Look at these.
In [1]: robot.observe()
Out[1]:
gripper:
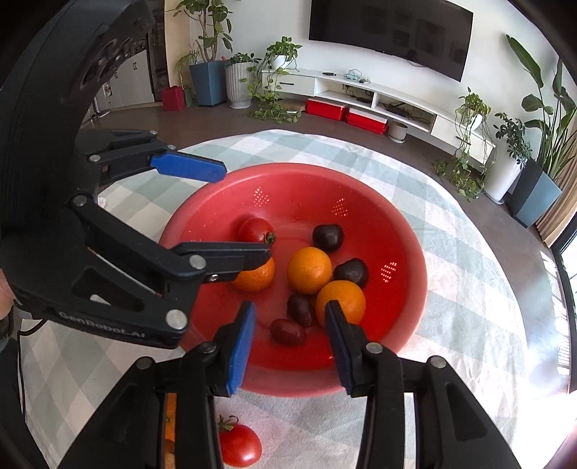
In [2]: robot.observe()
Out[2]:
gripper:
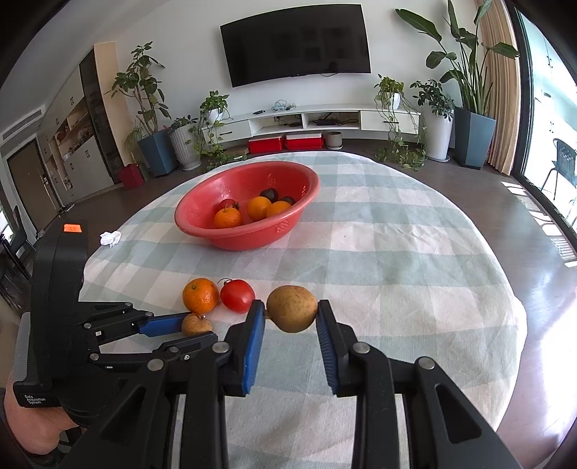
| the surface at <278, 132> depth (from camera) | 1.86 metres |
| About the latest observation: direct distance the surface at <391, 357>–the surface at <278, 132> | 2.10 metres |
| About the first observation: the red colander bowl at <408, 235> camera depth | 0.15 metres |
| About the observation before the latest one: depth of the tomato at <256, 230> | 0.19 metres |
